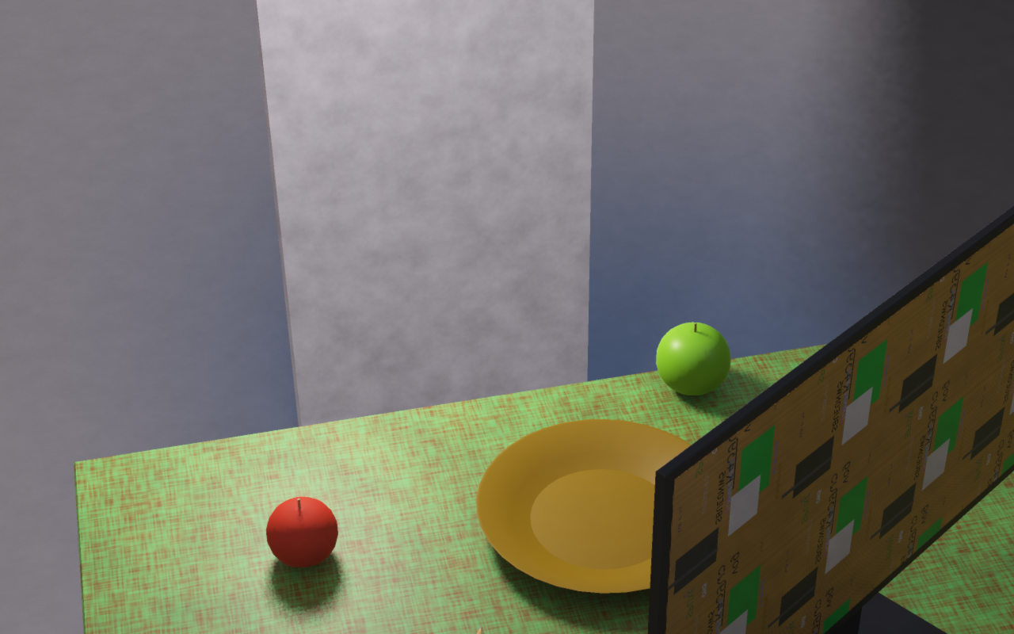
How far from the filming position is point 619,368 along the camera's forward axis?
11.086 ft

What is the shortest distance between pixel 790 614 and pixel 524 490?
40.4cm

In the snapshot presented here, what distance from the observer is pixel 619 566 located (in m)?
1.643

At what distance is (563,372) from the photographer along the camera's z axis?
305.2 cm

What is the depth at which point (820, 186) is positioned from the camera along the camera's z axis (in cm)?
386.8

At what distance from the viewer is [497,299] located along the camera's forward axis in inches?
115.28

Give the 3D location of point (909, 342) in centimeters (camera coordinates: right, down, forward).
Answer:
(29.4, 1.9, 132.0)

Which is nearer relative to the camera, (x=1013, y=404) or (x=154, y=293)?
(x=1013, y=404)

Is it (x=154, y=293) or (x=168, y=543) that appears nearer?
(x=168, y=543)

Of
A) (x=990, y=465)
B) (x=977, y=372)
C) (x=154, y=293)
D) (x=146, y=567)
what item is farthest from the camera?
(x=154, y=293)

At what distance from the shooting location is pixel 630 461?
1.751 metres

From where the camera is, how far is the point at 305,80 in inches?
102.96

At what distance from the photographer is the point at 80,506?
5.650 ft

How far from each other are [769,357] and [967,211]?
203.2 centimetres

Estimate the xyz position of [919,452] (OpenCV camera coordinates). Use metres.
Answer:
(0.325, 0.107, 1.424)

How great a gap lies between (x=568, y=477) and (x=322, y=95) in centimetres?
106.7

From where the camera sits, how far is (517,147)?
276.5 cm

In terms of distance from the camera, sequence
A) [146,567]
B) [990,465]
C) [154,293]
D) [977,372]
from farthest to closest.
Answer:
1. [154,293]
2. [146,567]
3. [990,465]
4. [977,372]

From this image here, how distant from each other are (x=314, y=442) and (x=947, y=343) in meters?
0.679

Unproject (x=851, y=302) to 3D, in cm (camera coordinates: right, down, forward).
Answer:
(67.3, -2.9, 353.5)

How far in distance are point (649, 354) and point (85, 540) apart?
1853mm

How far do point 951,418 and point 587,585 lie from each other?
1.184 ft
